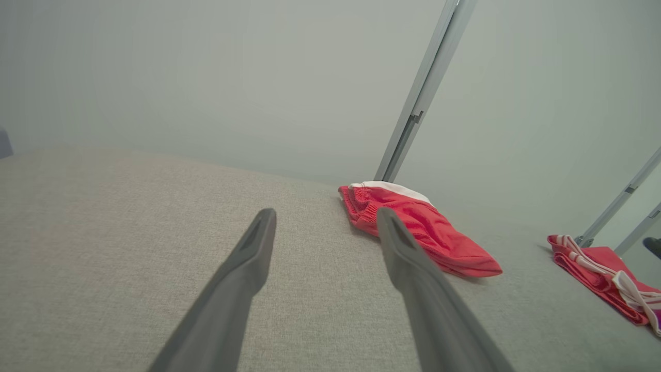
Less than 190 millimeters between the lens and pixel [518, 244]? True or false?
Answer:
false
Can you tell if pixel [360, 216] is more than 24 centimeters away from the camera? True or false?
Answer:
true
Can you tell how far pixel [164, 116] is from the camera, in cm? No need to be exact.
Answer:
~60 centimeters
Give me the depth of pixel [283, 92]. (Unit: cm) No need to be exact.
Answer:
~61 centimeters
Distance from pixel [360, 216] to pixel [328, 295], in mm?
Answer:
~114 millimeters
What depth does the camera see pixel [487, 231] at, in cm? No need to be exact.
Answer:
~46 centimeters
